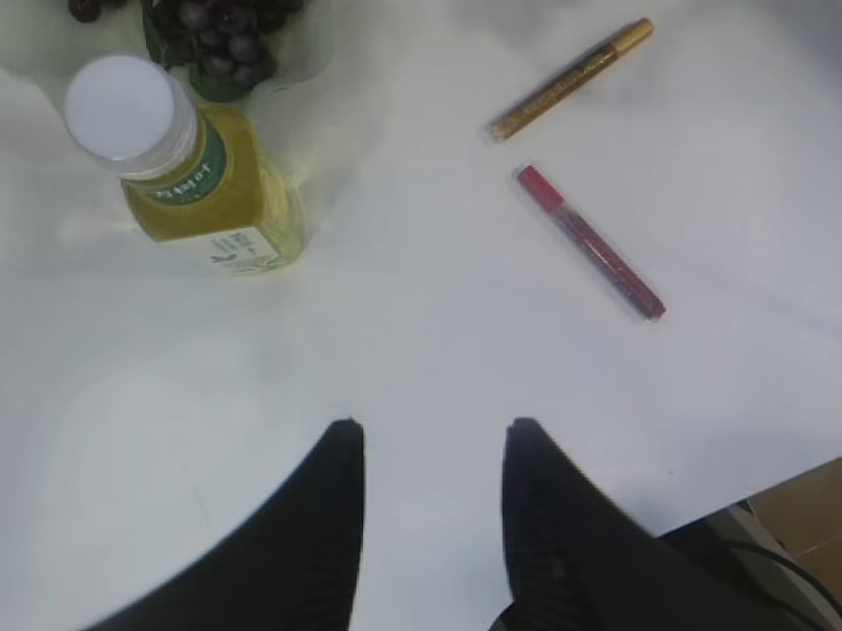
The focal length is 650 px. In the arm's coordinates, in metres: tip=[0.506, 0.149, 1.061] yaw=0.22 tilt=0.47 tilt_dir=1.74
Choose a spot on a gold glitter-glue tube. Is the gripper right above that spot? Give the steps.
Gold glitter-glue tube: pixel (615, 46)
Spot straight below the gripper: (413, 389)
Offset right in the image ≈ 0.130 m
Offset up in the image ≈ 0.228 m
Image right, in the arm's axes = (cos(yaw), sin(yaw)) = (cos(0.22), sin(0.22)) = (0.976, 0.218)
Image up, in the arm's axes = (-sin(yaw), cos(yaw)) = (-0.218, 0.976)
Move = offset right * image right + offset up * image up = 0.130 * (0.976, 0.218) + 0.228 * (-0.218, 0.976) = (0.077, 0.251) m
New position = tip + move = (0.506, 0.149) + (0.077, 0.251) = (0.583, 0.400) m
Distance to move = sqrt(0.077^2 + 0.251^2) = 0.263 m
Lined up (within 0.02 m)? 0.263 >= 0.02, so no
